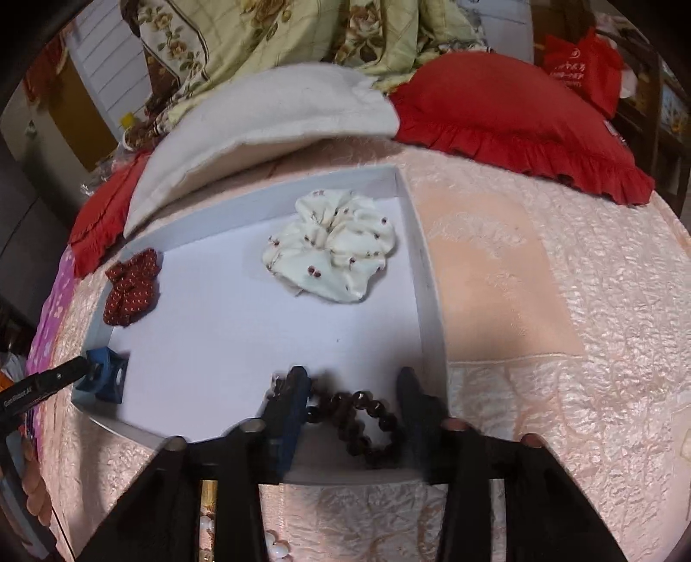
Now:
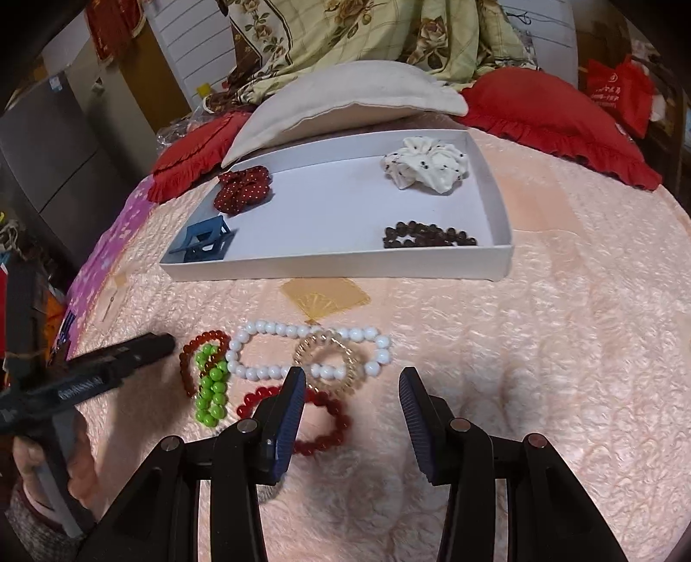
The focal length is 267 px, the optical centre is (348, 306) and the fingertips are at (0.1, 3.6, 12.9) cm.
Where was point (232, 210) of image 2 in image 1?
[122, 323]
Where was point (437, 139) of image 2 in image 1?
[348, 191]
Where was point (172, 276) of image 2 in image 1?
[83, 412]
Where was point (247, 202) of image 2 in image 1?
[132, 314]
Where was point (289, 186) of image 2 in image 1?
[180, 278]
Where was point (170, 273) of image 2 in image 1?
[81, 410]
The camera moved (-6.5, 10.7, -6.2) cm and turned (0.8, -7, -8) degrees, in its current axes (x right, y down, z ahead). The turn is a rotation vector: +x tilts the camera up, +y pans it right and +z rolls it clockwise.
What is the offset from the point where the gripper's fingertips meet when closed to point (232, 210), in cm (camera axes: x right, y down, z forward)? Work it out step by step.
Same point in image 1: (122, 323)
Lens distortion: too large to triangulate
Depth by eye ≈ 29.3 cm
Right of the camera ≈ -14.4 cm
Down from the camera ≈ -11.9 cm
Offset = (right, down, depth) − fingertips = (-14.4, -11.9, 29.3) − (0.1, 3.6, 12.9) = (-14.5, -15.5, 16.4) cm
Would the fingertips close on that exact spot? no
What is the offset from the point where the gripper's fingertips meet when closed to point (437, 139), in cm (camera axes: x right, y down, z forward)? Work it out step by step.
Same point in image 1: (348, 191)
Lens distortion: too large to triangulate
Depth by eye ≈ 24.1 cm
Right of the camera ≈ 9.9 cm
Down from the camera ≈ -18.4 cm
Offset = (right, down, depth) − fingertips = (9.9, -18.4, 24.1) − (0.1, 3.6, 12.9) = (9.8, -22.0, 11.2) cm
Would the fingertips close on that exact spot? no
